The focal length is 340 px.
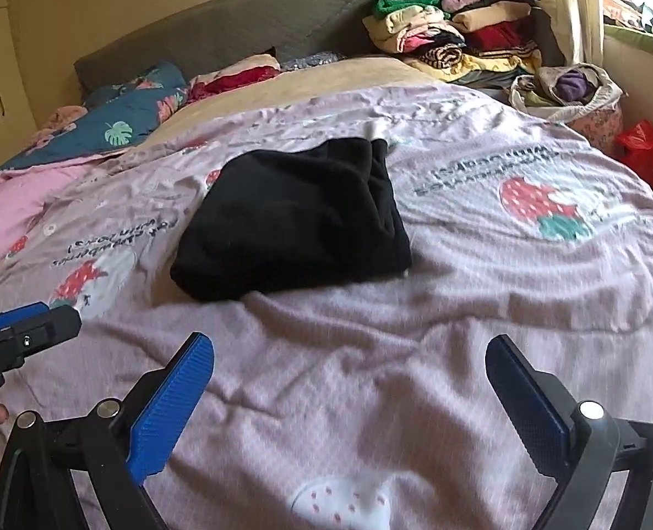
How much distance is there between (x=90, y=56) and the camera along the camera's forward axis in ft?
5.286

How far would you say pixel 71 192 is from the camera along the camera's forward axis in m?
0.662

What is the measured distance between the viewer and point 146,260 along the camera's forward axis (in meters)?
0.364

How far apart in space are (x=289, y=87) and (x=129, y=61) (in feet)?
4.742

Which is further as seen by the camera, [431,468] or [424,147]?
[424,147]

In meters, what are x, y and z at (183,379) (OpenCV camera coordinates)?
(-0.043, 0.035, 0.091)

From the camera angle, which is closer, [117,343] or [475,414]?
[475,414]

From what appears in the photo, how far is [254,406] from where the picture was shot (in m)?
0.192

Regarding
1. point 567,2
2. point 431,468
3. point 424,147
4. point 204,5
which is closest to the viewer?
point 431,468

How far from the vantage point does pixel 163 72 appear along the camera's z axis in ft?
4.876

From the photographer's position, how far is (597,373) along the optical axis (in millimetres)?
150

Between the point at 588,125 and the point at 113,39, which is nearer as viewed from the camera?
the point at 588,125

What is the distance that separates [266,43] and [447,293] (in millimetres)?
2093

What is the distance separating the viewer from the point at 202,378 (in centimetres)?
10.4

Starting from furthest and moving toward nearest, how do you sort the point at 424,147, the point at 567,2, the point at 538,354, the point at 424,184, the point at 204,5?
the point at 204,5, the point at 567,2, the point at 424,147, the point at 424,184, the point at 538,354

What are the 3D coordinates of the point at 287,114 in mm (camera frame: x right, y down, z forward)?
(-93, -345, 719)

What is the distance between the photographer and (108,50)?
161.8 cm

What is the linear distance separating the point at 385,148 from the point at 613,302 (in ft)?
0.976

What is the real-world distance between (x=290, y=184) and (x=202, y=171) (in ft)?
0.984

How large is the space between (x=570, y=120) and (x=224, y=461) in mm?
1526

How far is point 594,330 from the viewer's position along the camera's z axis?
0.170 metres

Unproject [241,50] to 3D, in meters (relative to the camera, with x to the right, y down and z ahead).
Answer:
(-0.549, -1.315, 1.737)

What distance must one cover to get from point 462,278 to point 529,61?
1.805 metres
